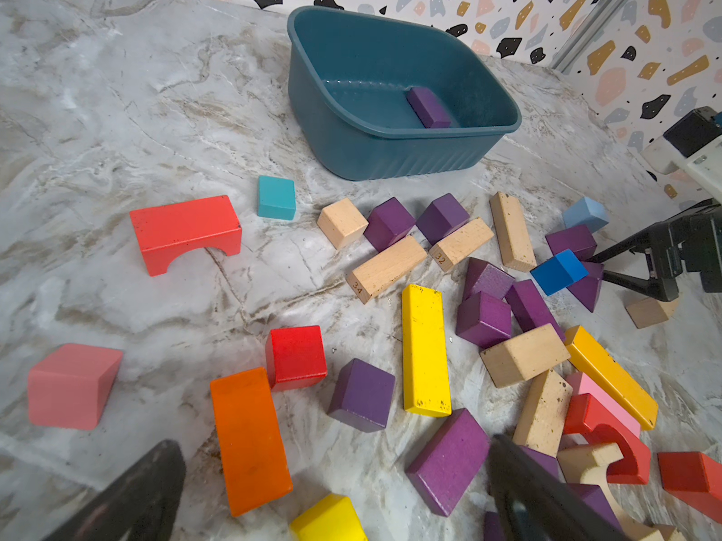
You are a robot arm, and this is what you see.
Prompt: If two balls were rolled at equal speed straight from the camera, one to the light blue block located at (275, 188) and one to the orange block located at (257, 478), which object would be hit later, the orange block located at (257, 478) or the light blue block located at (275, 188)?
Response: The light blue block

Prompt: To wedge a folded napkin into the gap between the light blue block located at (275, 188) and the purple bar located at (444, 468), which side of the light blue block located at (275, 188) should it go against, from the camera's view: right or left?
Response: Right

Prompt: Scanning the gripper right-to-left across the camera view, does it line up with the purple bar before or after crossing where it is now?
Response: Before

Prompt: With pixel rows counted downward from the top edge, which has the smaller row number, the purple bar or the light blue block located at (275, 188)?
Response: The light blue block

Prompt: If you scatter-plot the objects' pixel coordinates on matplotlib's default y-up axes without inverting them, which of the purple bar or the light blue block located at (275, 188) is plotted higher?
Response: The purple bar

